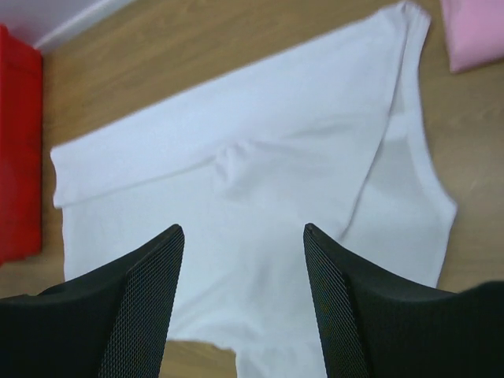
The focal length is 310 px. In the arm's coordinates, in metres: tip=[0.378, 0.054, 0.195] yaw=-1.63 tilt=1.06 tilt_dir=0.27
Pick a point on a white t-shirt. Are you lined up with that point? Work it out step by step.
White t-shirt: pixel (307, 135)
Where the gripper would land if lowered vertically: (337, 225)
Error right in the picture ≈ -0.027 m
Error up in the picture ≈ 0.093 m
Picture right, in the arm's axes = (cos(yaw), sin(yaw)) = (cos(-1.63), sin(-1.63)) = (-0.059, -0.998)
Picture up, in the arm's axes = (-sin(yaw), cos(yaw)) = (0.998, -0.059)
Move = error right × picture right + error up × picture up = -0.027 × (-0.059, -0.998) + 0.093 × (0.998, -0.059) = (0.094, 0.021) m
New position = tip + move = (0.378, 0.054) + (0.094, 0.021) = (0.472, 0.075) m
Distance to move = √(0.094² + 0.021²) = 0.096 m
Lined up (within 0.02 m)? 0.096 ≥ 0.02, so no
